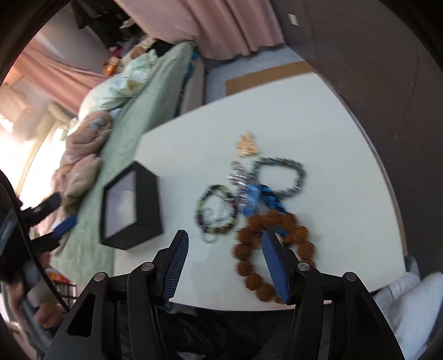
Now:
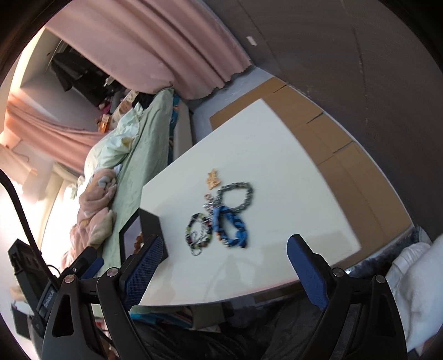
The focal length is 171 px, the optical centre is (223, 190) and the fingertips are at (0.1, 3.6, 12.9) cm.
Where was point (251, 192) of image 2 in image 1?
[304, 178]
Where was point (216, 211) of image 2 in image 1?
[257, 191]
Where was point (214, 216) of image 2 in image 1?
[253, 197]
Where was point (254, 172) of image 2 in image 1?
[305, 152]
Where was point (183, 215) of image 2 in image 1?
[192, 181]
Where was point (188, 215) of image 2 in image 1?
[201, 183]
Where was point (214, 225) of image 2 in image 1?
[247, 209]
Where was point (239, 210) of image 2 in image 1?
[285, 196]
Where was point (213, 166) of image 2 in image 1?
[248, 129]
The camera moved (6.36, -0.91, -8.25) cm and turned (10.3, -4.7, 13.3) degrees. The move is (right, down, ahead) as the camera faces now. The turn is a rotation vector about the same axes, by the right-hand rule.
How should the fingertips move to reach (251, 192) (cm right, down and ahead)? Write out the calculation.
Match in image 1: (304, 178)
Lens distortion: small
Without the rotation = (304, 178) rotated by (-10.3, 4.7, -13.3) degrees = (320, 188)
Shift in x = 320 - 251 = 69 px
Pixels from centre = 320 - 223 = 97 px
Depth = (focal length × move right - pixels from centre × move ahead) / shift = (171 × 6.36 - 97 × (-8.25)) / 69 = (1087.56 - (-800.25)) / 69 = 1887.81 / 69 = 27.4 cm
Right of the camera = (x - centre x) × depth / focal length = (251 - 223) × 27.4 / 171 = 4.5 cm
Down from the camera = (y - centre y) × depth / focal length = (192 - 190) × 27.4 / 171 = 0.3 cm
From the fingertips = (right, down, depth) - fingertips = (4.5, 0.3, 27.4) - (0.1, 3.6, 12.9) = (4.4, -3.3, 14.5) cm
Between the fingers? no
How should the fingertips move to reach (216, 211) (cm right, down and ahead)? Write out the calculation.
Match in image 1: (257, 191)
Lens distortion: small
Without the rotation = (257, 191) rotated by (-10.3, 4.7, -13.3) degrees = (275, 212)
Shift in x = 275 - 216 = 59 px
Pixels from centre = 275 - 223 = 52 px
Depth = (focal length × move right - pixels from centre × move ahead) / shift = (171 × 6.36 - 52 × (-8.25)) / 59 = (1087.56 - (-429)) / 59 = 1516.56 / 59 = 25.7 cm
Right of the camera = (x - centre x) × depth / focal length = (216 - 223) × 25.7 / 171 = -1.1 cm
Down from the camera = (y - centre y) × depth / focal length = (211 - 190) × 25.7 / 171 = 3.2 cm
From the fingertips = (right, down, depth) - fingertips = (-1.1, 3.2, 25.7) - (0.1, 3.6, 12.9) = (-1.2, -0.4, 12.8) cm
Between the fingers? no
